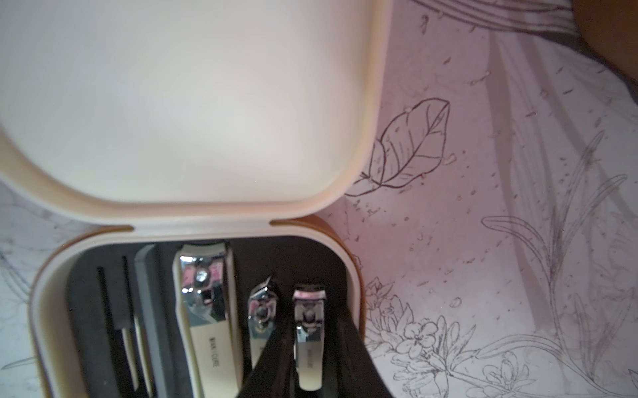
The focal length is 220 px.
The gripper tips — how far from the small nail clipper near (309, 339)? Roughly is fine. Tell me briefly.
=> About 11mm straight-line.
